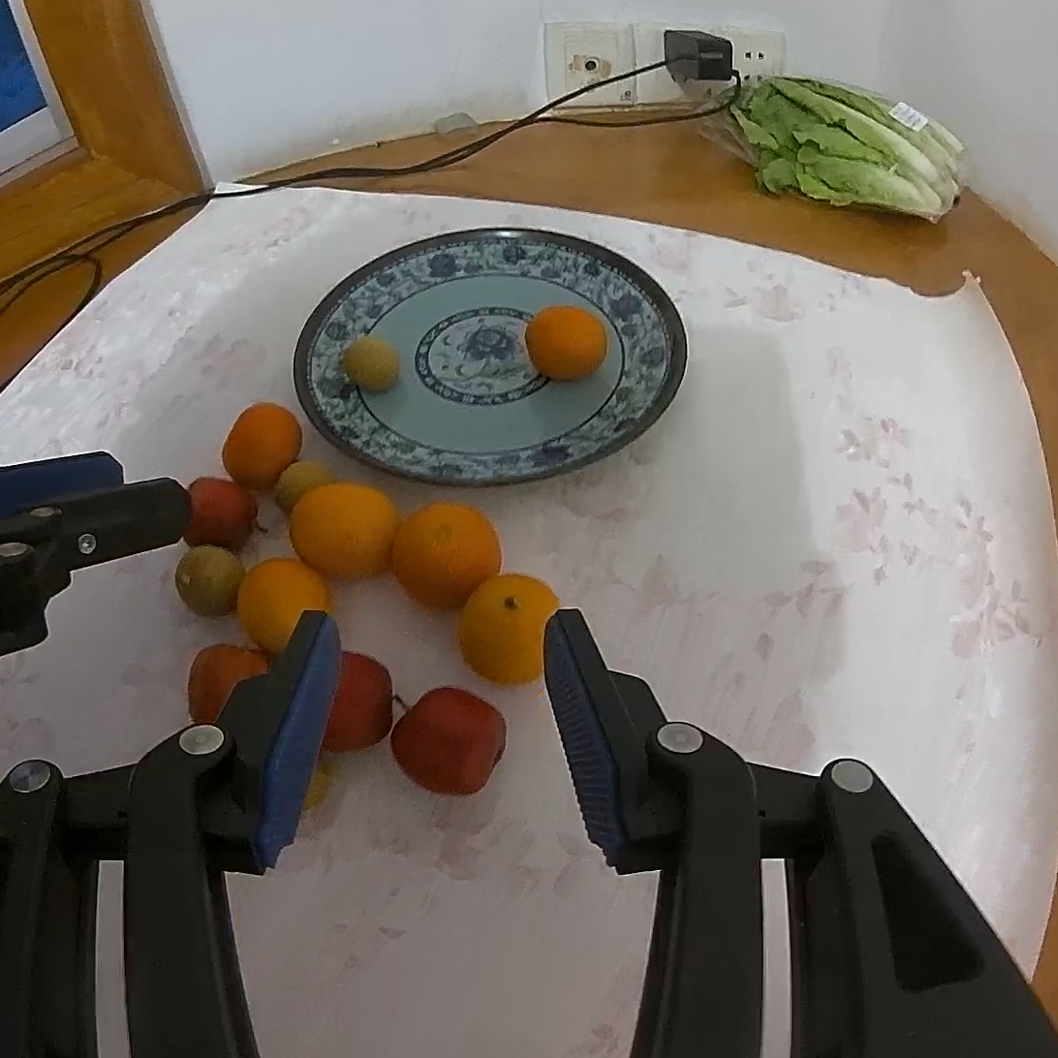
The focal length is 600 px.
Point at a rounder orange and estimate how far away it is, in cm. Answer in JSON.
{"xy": [446, 549], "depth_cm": 18.3}
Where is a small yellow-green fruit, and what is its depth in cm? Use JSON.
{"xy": [371, 361], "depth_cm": 25.2}
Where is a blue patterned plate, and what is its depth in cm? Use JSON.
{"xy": [468, 414], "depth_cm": 24.8}
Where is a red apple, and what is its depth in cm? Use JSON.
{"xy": [446, 742], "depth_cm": 14.7}
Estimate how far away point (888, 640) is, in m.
0.163
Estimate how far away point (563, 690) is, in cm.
9.9
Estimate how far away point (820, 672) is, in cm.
16.4
